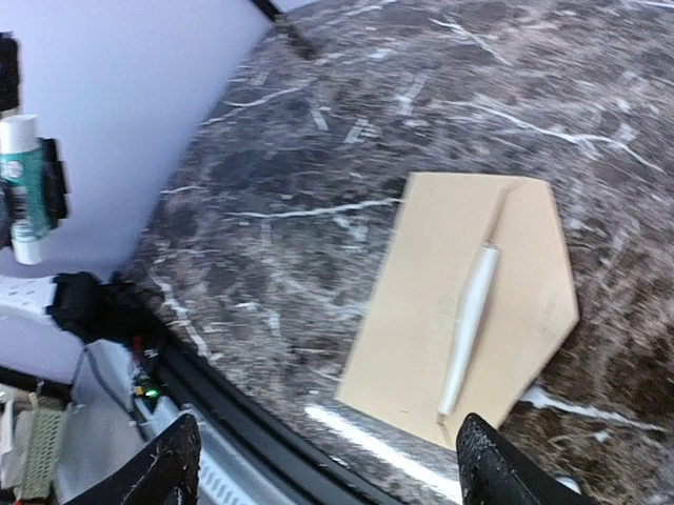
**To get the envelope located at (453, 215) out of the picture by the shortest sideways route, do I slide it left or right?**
right

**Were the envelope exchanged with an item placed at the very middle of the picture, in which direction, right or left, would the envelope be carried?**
left

